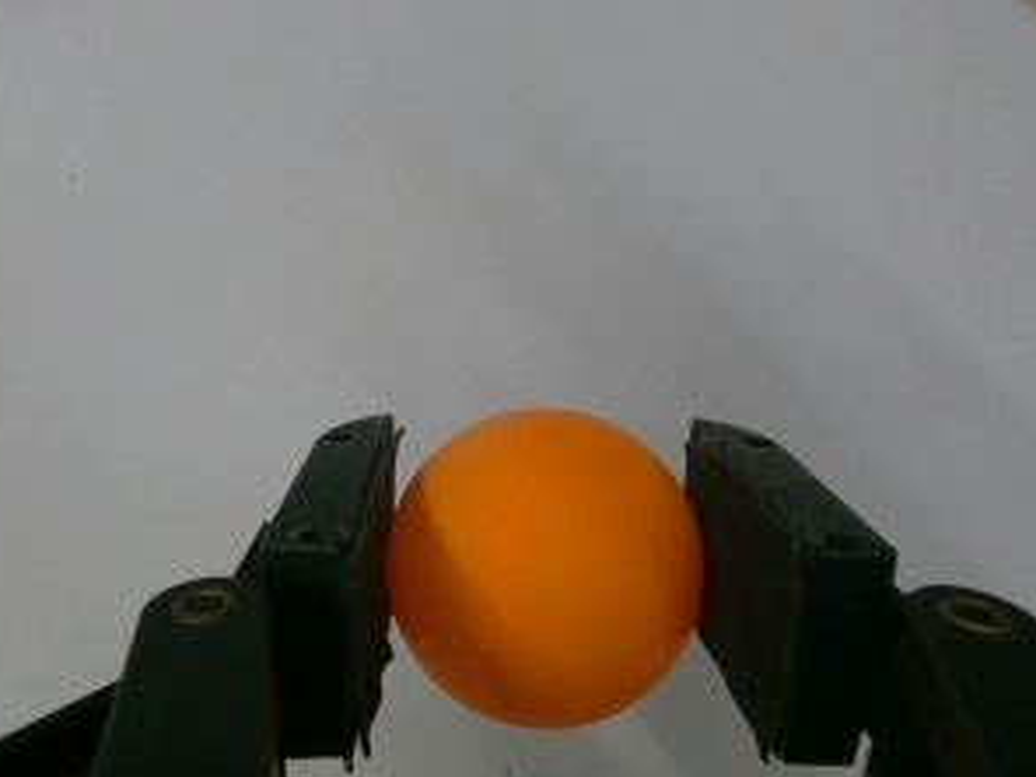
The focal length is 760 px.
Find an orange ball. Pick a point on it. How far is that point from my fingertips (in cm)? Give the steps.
Where the fingertips would meet: pixel (523, 478), depth ≈ 11.2 cm
Orange ball: pixel (544, 547), depth ≈ 8.3 cm
Forward = object depth − fingertip depth = 8.3 − 11.2 = -2.9 cm
Right of the fingertips ≈ 0.0 cm
Down from the fingertips ≈ 0.5 cm
Distance = √(forward² + right² + down²) = √((-2.9)² + 0.0² + 0.5²) = 2.9 cm
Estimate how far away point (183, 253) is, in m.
0.195
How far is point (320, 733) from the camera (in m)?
0.075
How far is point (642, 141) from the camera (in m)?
0.202
